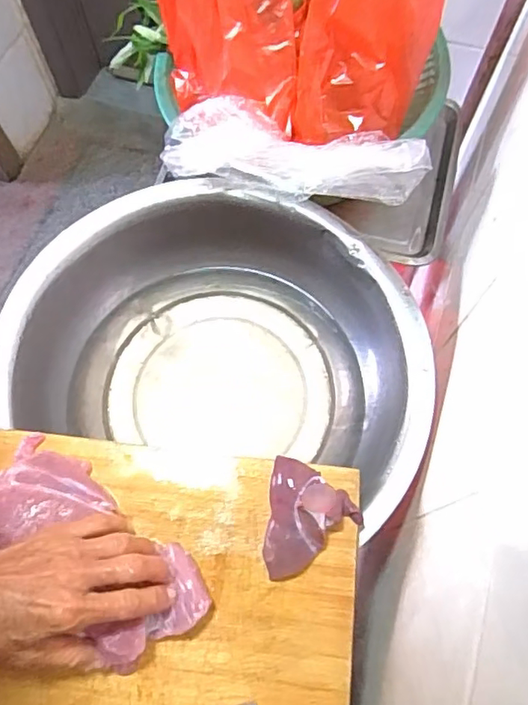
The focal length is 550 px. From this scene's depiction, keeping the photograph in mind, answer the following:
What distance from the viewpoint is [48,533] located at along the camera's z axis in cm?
40.2

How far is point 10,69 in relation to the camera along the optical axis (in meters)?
1.414

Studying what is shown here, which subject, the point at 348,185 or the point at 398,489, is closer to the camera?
the point at 398,489

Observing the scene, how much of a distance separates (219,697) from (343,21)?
0.636 meters

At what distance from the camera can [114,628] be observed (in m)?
0.402

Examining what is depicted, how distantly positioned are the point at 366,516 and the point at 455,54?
78.6cm

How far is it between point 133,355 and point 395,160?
0.371 metres

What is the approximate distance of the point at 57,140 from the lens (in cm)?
153.5

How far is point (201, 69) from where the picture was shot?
633mm

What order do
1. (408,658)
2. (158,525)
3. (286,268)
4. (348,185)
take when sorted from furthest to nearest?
1. (286,268)
2. (348,185)
3. (158,525)
4. (408,658)

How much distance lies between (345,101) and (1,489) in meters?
0.530

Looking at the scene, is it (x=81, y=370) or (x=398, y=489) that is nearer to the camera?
(x=398, y=489)

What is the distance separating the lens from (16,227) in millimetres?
1366

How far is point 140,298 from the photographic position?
2.200 ft

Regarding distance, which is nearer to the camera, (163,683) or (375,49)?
(163,683)

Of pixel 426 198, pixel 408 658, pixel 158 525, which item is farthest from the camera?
pixel 426 198

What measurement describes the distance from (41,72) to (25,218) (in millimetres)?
398

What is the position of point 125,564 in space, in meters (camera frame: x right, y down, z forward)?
(-0.100, 0.152, 0.393)

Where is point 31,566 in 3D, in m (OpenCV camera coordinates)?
(-0.160, 0.148, 0.378)

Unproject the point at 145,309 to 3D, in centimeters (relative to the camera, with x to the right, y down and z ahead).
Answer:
(-14.5, -5.3, 66.9)

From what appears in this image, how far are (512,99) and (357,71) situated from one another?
0.296m

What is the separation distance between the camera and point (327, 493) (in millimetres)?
449

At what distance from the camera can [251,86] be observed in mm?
601
